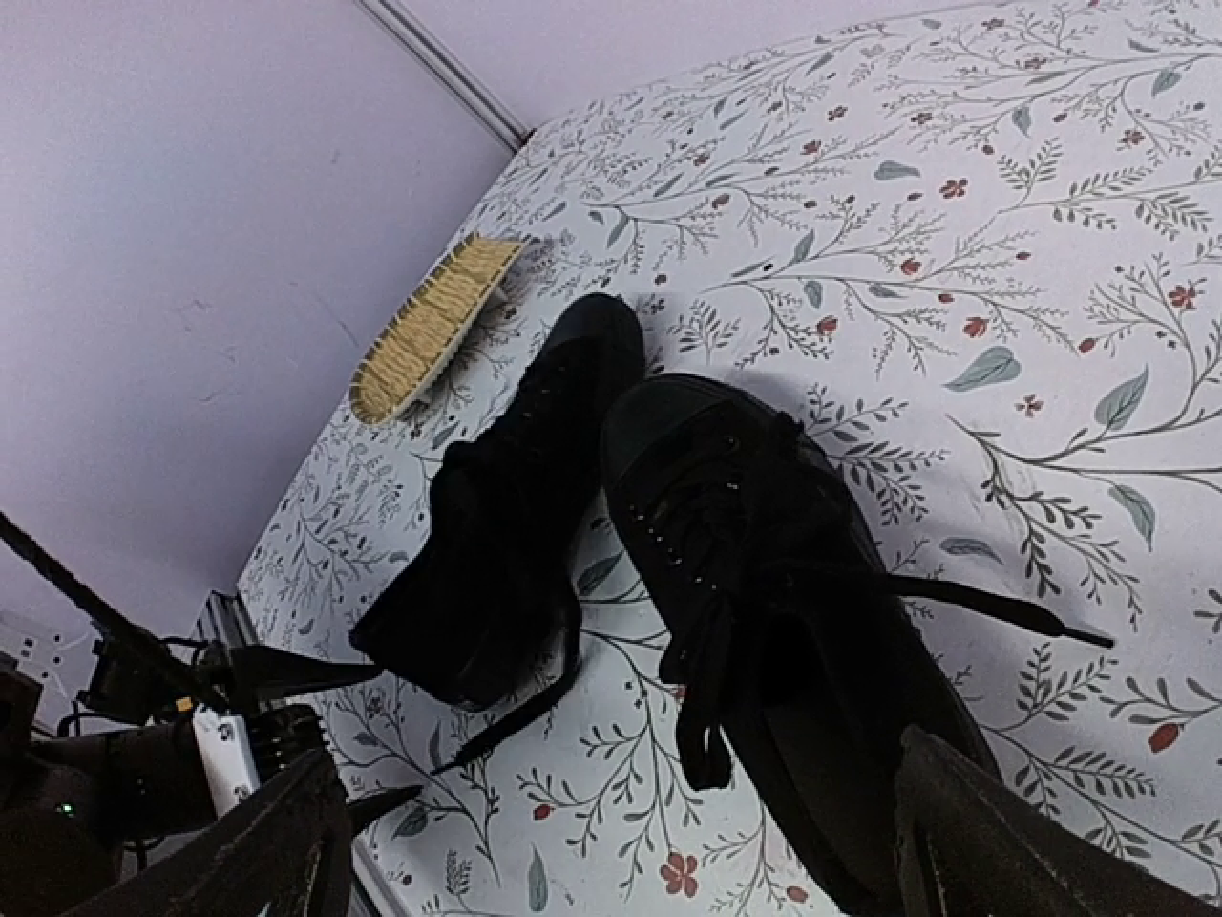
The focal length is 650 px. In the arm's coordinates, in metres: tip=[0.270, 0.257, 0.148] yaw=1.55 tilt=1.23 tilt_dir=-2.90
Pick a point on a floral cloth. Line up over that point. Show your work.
Floral cloth: at (930, 230)
Spot straight below the gripper: (829, 822)
Error right in the picture ≈ 0.104 m
Error up in the picture ≈ 0.254 m
Picture right, in the arm's axes = (cos(yaw), sin(yaw)) = (cos(1.55), sin(1.55)) = (0.021, 1.000)
Picture up, in the arm's axes = (-sin(yaw), cos(yaw)) = (-1.000, 0.021)
Move = error right × picture right + error up × picture up = 0.104 × (0.021, 1.000) + 0.254 × (-1.000, 0.021) = (-0.252, 0.109) m
Goal = tip + move = (0.270, 0.257) + (-0.252, 0.109) = (0.018, 0.366) m
Length of the move = √((-0.252)² + 0.109²) = 0.275 m
Already lined up (within 0.02 m)? 0.275 ≥ 0.02, so no
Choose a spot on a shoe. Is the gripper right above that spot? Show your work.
Shoe: at (468, 616)
Spot straight below the gripper: (829, 822)
Error right in the picture ≈ -0.145 m
Error up in the picture ≈ 0.107 m
Picture right, in the arm's axes = (cos(yaw), sin(yaw)) = (cos(1.55), sin(1.55)) = (0.021, 1.000)
Picture up, in the arm's axes = (-sin(yaw), cos(yaw)) = (-1.000, 0.021)
Move = error right × picture right + error up × picture up = -0.145 × (0.021, 1.000) + 0.107 × (-1.000, 0.021) = (-0.110, -0.143) m
Goal = tip + move = (0.270, 0.257) + (-0.110, -0.143) = (0.160, 0.114) m
Length of the move = √((-0.110)² + (-0.143)²) = 0.180 m
Lined up (within 0.02 m)? 0.180 ≥ 0.02, so no
